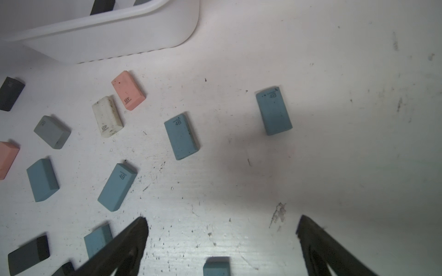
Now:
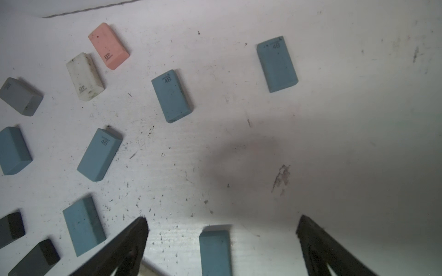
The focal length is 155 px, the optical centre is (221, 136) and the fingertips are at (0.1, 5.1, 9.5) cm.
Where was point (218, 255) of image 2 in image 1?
out of view
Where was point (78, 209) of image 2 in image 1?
[97, 236]
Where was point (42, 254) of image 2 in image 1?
[63, 274]
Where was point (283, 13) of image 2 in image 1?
[279, 64]
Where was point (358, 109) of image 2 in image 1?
[347, 153]
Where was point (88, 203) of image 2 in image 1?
[106, 231]
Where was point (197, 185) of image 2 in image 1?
[202, 217]
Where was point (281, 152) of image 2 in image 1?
[277, 190]
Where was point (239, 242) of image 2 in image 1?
[239, 274]
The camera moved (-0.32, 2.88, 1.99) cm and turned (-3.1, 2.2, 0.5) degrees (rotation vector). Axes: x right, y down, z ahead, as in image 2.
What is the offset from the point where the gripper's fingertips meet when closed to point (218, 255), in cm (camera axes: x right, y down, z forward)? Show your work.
Same point in image 1: out of view, so can't triangulate
Depth ≈ 12.9 cm
Right of the camera ≈ -0.3 cm
Down from the camera ≈ 9.3 cm
Offset = (right, down, depth) − fingertips = (-0.3, 9.3, 12.9) − (0.1, 5.1, 9.5) = (-0.4, 4.2, 3.4) cm
Is that point where the fingertips would close? no
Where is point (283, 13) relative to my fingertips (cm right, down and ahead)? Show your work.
Same point in image 1: (279, 64)
Lens distortion: small
Corrected for the turn = (279, 64) rotated by (3.1, -2.2, -0.5) degrees = (273, 54)
Disparity in y = 54 − 13 = 41 px
Pixels from centre = 54 − 136 = -82 px
Depth = (focal length × move down − pixels from centre × move ahead) / disparity = (155 × 2.88 − (-82) × 1.99) / 41 = (446.4 − (-163.18)) / 41 = 609.58 / 41 = 14.9 cm
Right of the camera ≈ 5.9 cm
Down from the camera ≈ -11.0 cm
Offset = (right, down, depth) − fingertips = (5.9, -11.0, 14.9) − (0.1, 5.1, 9.5) = (5.8, -16.1, 5.4) cm
Is that point where the fingertips would close? no
